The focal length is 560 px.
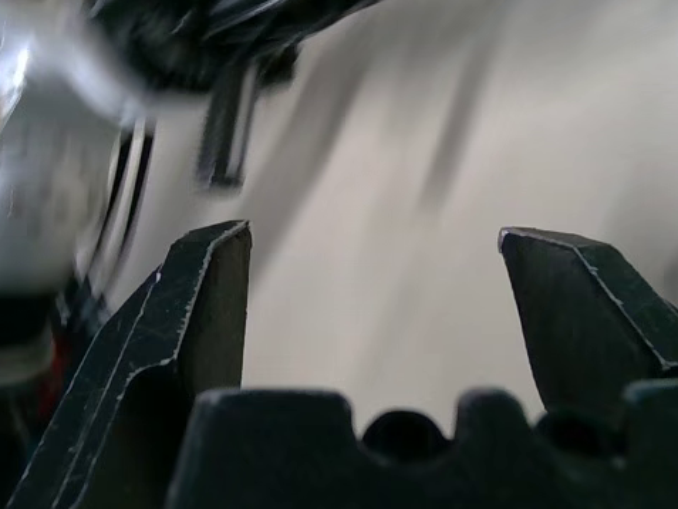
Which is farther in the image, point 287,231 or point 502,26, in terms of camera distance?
point 287,231

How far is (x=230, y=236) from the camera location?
0.090 meters

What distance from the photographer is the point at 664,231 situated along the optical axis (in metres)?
0.114

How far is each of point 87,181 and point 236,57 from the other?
0.351ft

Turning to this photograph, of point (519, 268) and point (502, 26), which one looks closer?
point (519, 268)

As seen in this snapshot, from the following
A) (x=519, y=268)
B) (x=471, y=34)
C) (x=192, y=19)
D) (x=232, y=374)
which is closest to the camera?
(x=232, y=374)

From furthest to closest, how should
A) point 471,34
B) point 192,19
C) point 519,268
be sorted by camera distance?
point 471,34 > point 192,19 > point 519,268

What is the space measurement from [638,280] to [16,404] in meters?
0.274

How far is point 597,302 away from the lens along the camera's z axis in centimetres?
7.4

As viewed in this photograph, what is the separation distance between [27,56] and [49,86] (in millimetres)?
11

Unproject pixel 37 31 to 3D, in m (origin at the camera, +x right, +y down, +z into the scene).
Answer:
(-0.079, -0.059, 0.145)

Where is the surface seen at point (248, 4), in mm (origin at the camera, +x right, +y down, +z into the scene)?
(-23, -63, 140)

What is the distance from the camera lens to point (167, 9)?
140mm

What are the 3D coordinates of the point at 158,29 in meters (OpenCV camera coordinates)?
(-0.047, -0.058, 0.142)

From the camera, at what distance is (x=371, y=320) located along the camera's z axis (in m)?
0.174

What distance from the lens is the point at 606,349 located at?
72mm

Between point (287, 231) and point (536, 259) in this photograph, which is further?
point (287, 231)

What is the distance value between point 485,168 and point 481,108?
23mm

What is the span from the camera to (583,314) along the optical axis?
78mm

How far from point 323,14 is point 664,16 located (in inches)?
3.39

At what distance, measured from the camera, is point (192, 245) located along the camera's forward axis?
0.265ft

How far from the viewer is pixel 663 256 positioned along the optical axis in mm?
111

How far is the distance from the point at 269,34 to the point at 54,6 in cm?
5.4
